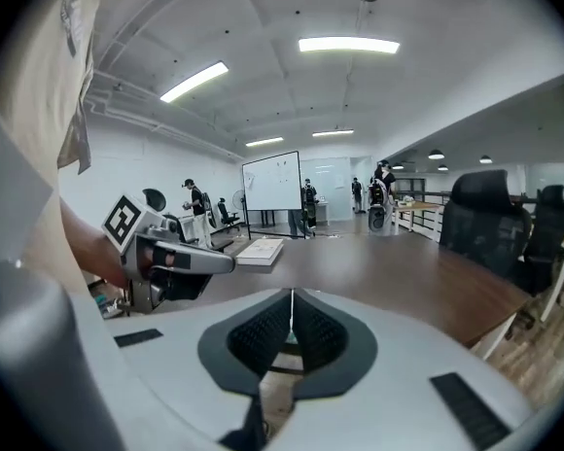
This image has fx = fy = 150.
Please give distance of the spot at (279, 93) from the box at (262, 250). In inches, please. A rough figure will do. 163 in
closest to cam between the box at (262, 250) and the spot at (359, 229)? The box at (262, 250)
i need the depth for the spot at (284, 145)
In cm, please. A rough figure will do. 514 cm
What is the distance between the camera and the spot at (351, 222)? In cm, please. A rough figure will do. 463 cm
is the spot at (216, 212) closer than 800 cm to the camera Yes
